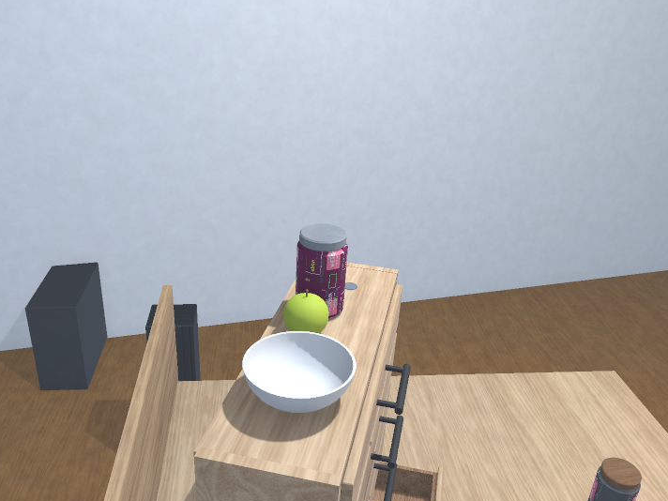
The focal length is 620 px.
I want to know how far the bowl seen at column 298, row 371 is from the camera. Maybe 76.5 centimeters.
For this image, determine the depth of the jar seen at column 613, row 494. The camera is 112.3 centimeters from the jar seen at column 613, row 494.
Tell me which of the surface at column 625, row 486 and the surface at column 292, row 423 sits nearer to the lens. The surface at column 292, row 423, it seems.
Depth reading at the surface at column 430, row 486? The depth is 118.4 centimeters.
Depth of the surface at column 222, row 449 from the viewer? About 64.5 centimeters.
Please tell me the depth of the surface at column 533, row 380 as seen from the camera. It's roughly 159.1 centimeters from the lens.
